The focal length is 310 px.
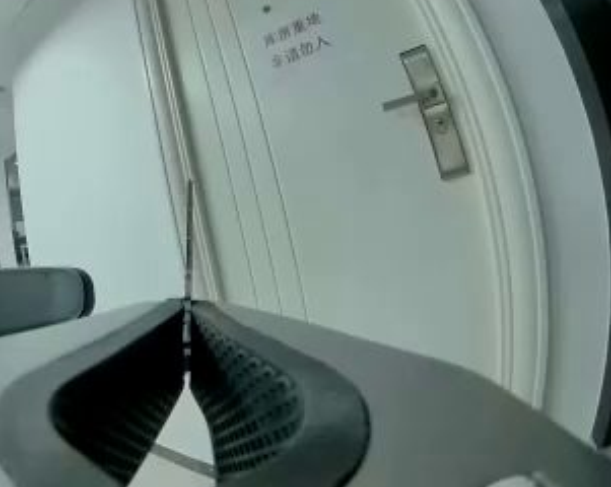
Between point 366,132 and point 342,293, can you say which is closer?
point 366,132

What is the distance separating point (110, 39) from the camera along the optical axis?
88.9 cm

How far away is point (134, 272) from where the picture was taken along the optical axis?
3.509ft

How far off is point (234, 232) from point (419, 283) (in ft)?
1.767

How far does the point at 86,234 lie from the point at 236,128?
84.2 centimetres

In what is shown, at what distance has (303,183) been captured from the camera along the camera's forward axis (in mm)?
872

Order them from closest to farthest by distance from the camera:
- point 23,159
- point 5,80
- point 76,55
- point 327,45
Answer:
point 327,45
point 76,55
point 23,159
point 5,80

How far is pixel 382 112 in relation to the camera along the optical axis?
778 mm

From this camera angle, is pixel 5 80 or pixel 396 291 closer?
pixel 396 291

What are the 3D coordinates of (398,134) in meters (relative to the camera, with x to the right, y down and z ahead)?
(0.248, -0.261, 0.782)

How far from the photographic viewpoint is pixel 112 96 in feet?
3.089

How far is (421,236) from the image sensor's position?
822 mm

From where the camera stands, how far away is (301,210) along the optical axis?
35.02 inches

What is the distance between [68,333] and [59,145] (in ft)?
5.042

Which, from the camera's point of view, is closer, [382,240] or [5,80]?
[382,240]

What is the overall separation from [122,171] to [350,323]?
93.8 cm

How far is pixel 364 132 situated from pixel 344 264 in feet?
1.157

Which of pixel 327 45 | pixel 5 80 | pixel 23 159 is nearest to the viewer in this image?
pixel 327 45

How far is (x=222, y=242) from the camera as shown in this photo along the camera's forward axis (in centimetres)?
97.9

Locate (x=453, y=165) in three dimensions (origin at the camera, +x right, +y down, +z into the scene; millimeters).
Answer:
(368, -170, 759)

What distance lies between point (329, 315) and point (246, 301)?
25.9 centimetres

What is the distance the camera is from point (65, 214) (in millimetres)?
1140

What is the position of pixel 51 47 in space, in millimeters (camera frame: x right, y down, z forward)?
(-1266, -982, 988)
